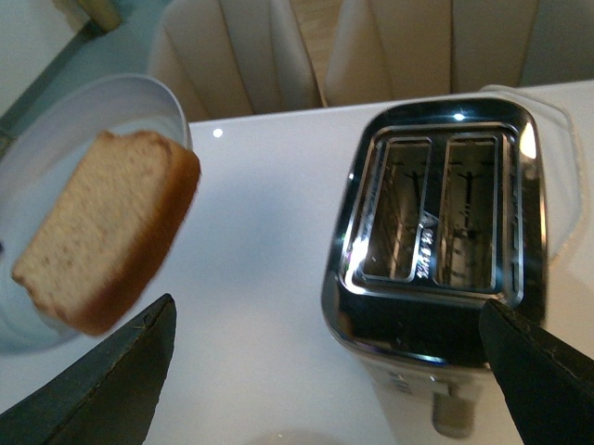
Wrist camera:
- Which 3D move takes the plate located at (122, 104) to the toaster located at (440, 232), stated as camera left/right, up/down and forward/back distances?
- Right: 24.6 cm, down: 10.1 cm and back: 0.9 cm.
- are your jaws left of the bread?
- No.
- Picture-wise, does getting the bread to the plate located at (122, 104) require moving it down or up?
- Up.
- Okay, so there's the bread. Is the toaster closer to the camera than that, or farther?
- Farther.
